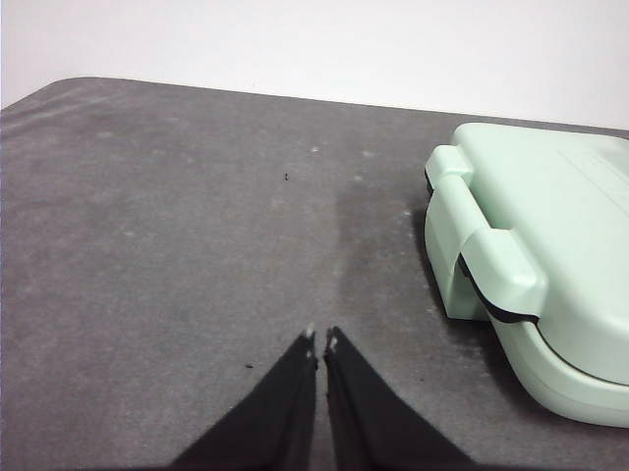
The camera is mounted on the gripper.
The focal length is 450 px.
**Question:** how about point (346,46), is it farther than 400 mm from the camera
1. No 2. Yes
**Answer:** 2

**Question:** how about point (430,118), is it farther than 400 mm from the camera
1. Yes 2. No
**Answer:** 1

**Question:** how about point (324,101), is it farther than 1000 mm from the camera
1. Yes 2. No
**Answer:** 2

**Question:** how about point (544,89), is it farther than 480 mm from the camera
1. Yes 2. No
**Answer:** 1

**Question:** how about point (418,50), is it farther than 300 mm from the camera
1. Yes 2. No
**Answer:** 1

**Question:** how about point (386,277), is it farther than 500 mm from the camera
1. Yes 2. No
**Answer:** 2

